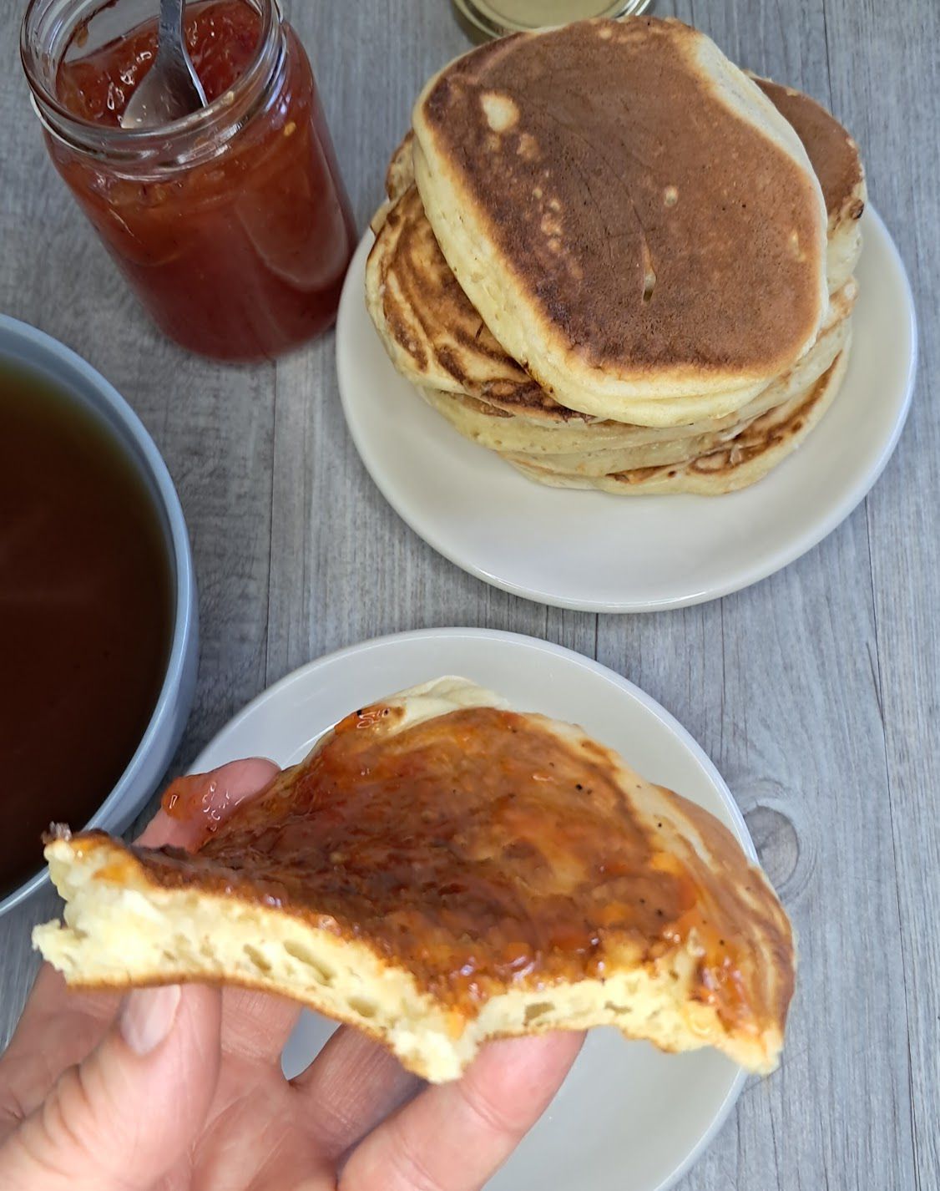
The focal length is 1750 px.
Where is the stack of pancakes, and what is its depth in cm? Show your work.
Location: (620, 257)
Edges: (395, 154), (845, 361)
Apparent span = sqrt((845 - 395)^2 + (361 - 154)^2) = 495 px
Real span: about 11.9 cm
Depth = focal length * real span / apparent span = 1750 * 11.9 / 495 = 42.1 cm
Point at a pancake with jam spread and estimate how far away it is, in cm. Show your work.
Location: (450, 894)
Edges: (52, 869), (783, 911)
Apparent span = sqrt((783 - 52)^2 + (911 - 869)^2) = 732 px
Real span: about 13.7 cm
Depth = focal length * real span / apparent span = 1750 * 13.7 / 732 = 32.8 cm
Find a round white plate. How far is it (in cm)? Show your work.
Location: (632, 527)
Edges: (385, 494), (894, 446)
Apparent span = sqrt((894 - 385)^2 + (494 - 446)^2) = 511 px
Real span: about 13.5 cm
Depth = focal length * real span / apparent span = 1750 * 13.5 / 511 = 46.2 cm
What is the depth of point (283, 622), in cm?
48.1
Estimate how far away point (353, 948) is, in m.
0.304
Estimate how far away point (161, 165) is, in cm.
40.4
